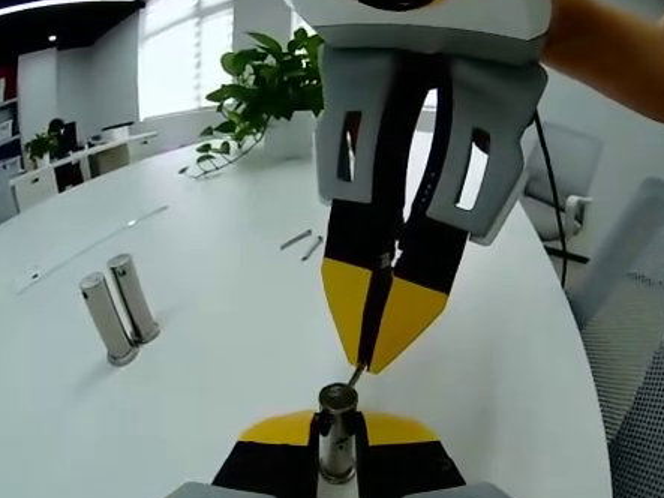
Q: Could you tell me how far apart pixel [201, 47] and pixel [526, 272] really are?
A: 11.5 ft
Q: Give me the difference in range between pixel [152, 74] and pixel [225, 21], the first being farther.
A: 1.9 ft
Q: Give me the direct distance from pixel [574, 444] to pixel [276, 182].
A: 1.9 ft
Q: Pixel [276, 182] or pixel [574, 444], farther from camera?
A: pixel [276, 182]
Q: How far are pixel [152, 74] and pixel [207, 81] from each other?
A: 3.3 ft
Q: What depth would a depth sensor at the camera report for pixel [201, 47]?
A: 8.5 ft
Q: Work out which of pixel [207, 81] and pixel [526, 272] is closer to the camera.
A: pixel [526, 272]
